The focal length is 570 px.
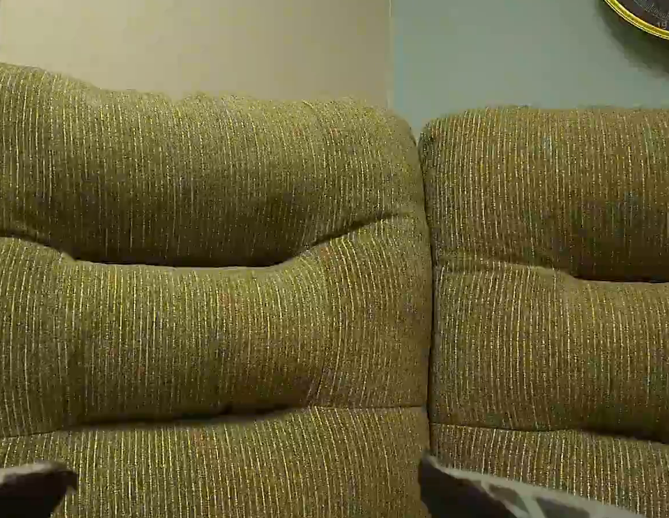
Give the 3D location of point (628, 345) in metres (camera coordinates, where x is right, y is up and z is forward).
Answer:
(0.358, -0.100, 0.692)

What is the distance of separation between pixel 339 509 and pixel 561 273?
429 mm

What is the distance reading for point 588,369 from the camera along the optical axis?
69.3 centimetres

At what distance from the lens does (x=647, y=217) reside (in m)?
0.744

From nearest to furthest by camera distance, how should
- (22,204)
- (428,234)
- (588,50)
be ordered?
(22,204) → (428,234) → (588,50)

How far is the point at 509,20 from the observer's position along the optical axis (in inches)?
58.49

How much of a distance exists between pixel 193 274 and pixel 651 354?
56.4 cm

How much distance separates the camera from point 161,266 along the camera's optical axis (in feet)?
2.299

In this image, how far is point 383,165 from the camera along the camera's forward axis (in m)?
0.817

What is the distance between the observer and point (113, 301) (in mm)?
613

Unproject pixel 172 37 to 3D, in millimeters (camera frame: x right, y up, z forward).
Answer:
(-352, 503, 1237)

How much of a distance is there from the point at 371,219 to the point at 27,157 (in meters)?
0.444

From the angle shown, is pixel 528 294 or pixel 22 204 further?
pixel 528 294

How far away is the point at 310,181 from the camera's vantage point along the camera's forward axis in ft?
2.502

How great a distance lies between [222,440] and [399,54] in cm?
141.2

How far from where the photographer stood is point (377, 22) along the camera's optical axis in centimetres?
173.4

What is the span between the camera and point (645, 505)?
609mm

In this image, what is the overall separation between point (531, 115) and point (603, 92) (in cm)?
59.5

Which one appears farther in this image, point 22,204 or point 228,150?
point 228,150

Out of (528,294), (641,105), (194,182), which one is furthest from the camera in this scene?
(641,105)

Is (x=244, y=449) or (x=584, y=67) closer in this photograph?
(x=244, y=449)

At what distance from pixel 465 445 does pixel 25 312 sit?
0.555m

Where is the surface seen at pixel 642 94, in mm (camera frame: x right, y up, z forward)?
(671, 361, 1254)
